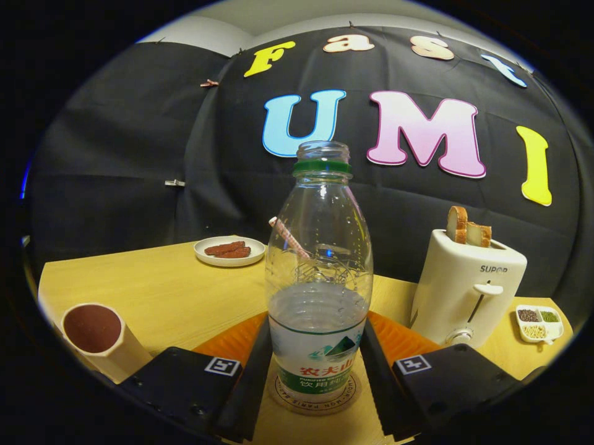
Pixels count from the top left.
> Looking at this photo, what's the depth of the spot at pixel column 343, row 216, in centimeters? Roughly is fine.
10 centimeters
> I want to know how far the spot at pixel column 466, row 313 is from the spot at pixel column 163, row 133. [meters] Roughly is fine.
1.27 meters
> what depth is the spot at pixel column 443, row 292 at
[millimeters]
157 millimeters
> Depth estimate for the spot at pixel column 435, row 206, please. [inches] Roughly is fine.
17 inches
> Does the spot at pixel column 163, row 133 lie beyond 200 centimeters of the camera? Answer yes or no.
No
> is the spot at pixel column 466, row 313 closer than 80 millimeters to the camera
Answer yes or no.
No
